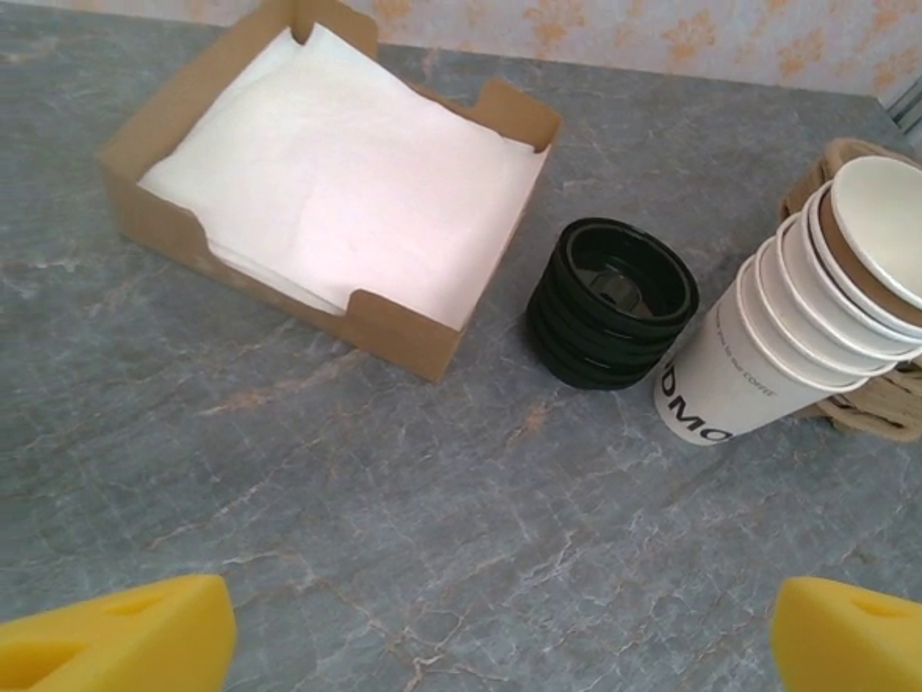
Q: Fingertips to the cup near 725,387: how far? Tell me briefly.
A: It measures 28.0 centimeters.
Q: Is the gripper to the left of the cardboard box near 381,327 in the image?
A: no
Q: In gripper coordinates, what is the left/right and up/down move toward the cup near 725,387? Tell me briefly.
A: You'd move 12.4 centimeters to the right and 8.2 centimeters down.
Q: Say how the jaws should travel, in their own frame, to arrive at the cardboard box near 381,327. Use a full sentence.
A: The gripper should go 6.6 centimeters to the left, 5.1 centimeters down and 24.6 centimeters forward.
